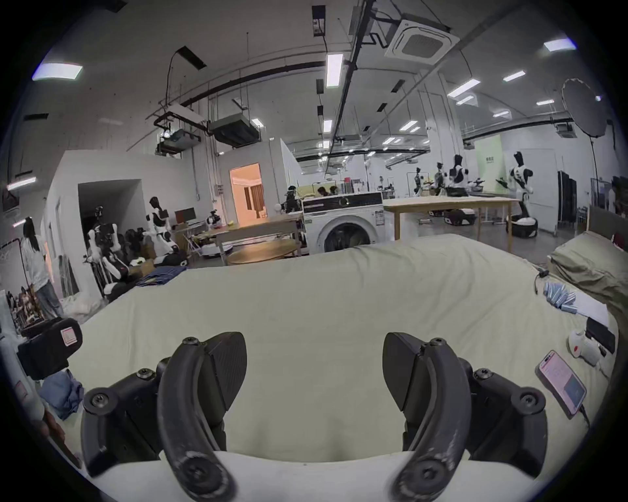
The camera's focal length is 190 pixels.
closest to lens, pixel (x=182, y=127) or pixel (x=312, y=177):
pixel (x=182, y=127)
pixel (x=467, y=321) range from camera:
0.30 m
pixel (x=323, y=155) depth estimate:
7.38 m
pixel (x=269, y=187) camera depth:
5.94 m
